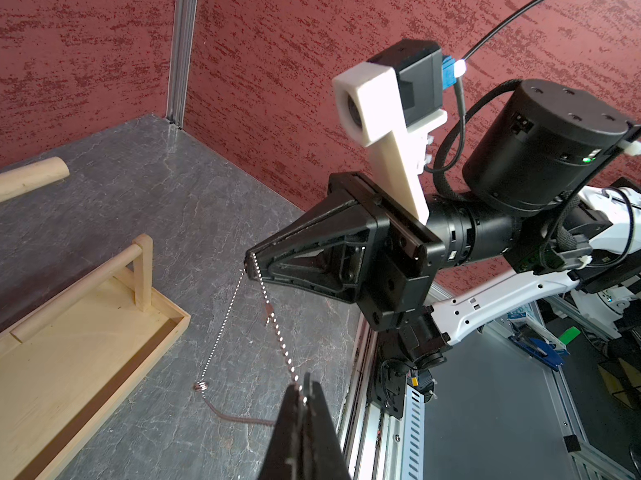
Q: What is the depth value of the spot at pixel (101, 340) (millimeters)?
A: 368 mm
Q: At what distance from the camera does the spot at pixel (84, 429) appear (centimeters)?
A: 28.6 cm
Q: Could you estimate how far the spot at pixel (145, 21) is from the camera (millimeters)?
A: 568 mm
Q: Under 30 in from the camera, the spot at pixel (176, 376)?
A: Yes
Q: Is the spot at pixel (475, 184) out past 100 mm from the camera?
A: Yes
